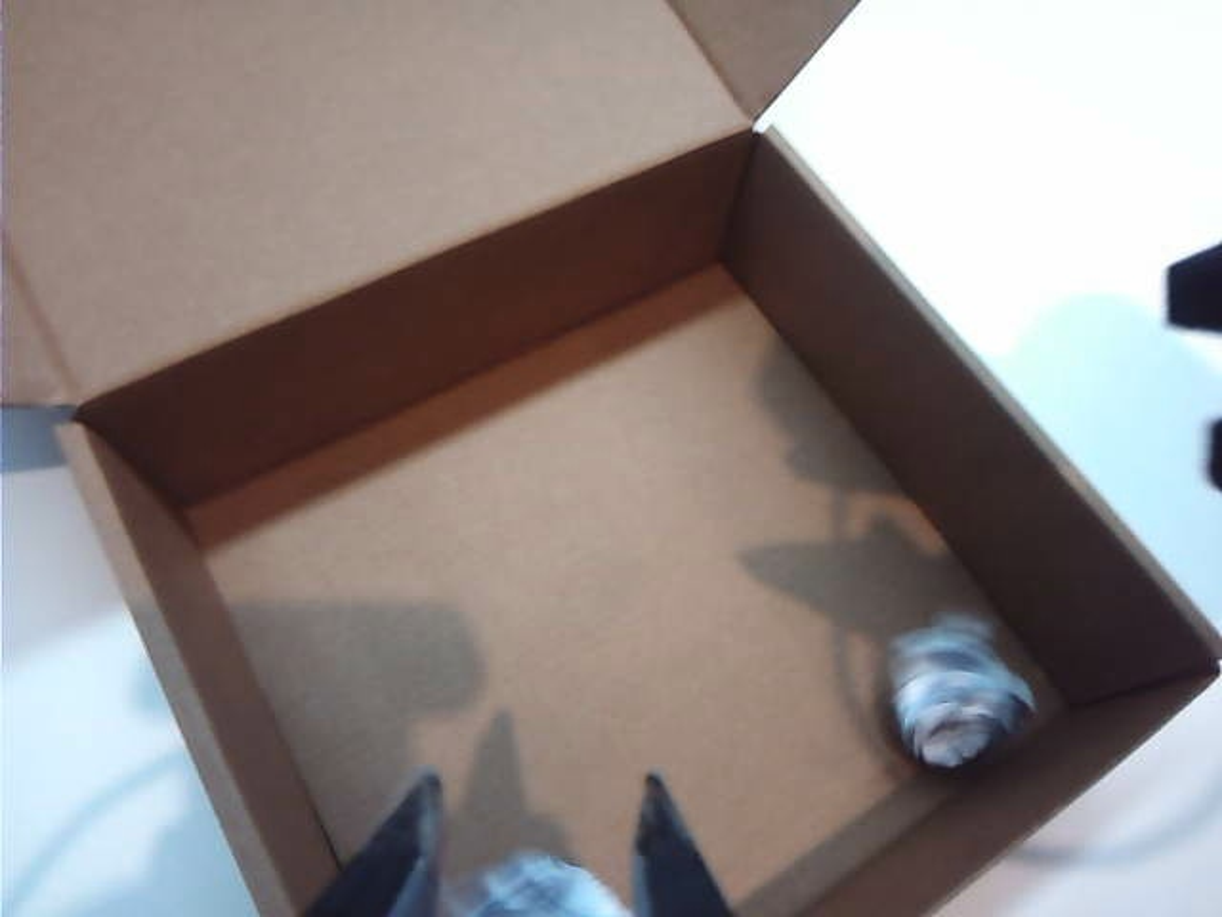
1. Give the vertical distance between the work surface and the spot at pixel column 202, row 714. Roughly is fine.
61 mm
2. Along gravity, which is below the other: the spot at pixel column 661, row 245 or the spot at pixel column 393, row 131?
The spot at pixel column 661, row 245
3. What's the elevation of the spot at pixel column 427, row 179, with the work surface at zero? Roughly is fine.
62 mm
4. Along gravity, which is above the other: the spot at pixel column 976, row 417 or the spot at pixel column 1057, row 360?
The spot at pixel column 976, row 417
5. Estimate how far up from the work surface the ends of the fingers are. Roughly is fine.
149 mm
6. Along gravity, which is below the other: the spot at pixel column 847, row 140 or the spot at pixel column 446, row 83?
The spot at pixel column 847, row 140
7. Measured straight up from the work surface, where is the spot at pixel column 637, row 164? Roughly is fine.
61 mm
